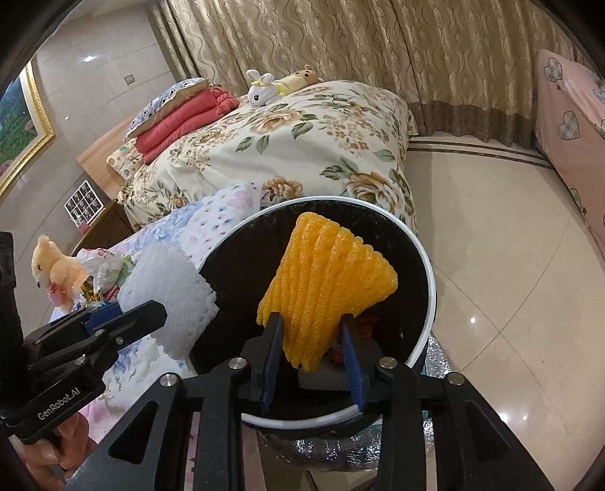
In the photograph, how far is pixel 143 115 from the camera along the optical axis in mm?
846

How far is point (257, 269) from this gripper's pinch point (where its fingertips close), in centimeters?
13.5

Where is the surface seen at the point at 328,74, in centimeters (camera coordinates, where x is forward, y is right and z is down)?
(118.7, 13.7, -122.9)

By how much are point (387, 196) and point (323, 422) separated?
517mm

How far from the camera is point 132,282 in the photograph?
4.95 inches

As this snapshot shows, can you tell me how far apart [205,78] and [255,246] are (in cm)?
117.2

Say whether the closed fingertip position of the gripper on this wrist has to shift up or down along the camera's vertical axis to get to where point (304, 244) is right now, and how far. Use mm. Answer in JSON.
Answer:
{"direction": "up", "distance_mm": 44}

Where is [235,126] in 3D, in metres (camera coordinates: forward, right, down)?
(0.735, -0.267, -0.494)

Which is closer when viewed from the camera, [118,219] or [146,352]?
[146,352]

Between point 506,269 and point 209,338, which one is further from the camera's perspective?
point 506,269

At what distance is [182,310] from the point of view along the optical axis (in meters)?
0.136

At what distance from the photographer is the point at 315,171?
0.579 meters

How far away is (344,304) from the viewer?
11.2 centimetres

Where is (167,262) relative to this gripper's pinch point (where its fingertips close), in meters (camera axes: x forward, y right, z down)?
(0.007, -0.095, -0.035)

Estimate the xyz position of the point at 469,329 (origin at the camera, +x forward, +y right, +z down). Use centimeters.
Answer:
(52.6, 46.2, 19.9)

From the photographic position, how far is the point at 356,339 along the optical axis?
3.73 inches

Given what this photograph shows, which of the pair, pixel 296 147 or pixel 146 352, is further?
pixel 296 147

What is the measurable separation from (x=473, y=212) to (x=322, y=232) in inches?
39.06

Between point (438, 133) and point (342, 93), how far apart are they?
1.040 metres

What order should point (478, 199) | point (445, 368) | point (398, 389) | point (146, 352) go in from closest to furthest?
point (398, 389) < point (146, 352) < point (445, 368) < point (478, 199)

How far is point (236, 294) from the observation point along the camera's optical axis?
23.2 cm

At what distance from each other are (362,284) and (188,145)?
100.2 centimetres

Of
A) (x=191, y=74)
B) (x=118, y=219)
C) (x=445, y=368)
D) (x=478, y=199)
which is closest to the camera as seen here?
(x=445, y=368)

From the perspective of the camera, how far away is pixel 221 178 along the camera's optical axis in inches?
27.98

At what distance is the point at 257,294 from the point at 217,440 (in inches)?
8.35

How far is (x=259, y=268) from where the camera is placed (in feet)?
0.825

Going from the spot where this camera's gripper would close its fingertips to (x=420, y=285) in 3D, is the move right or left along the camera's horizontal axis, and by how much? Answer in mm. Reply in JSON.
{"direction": "right", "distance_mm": 78}
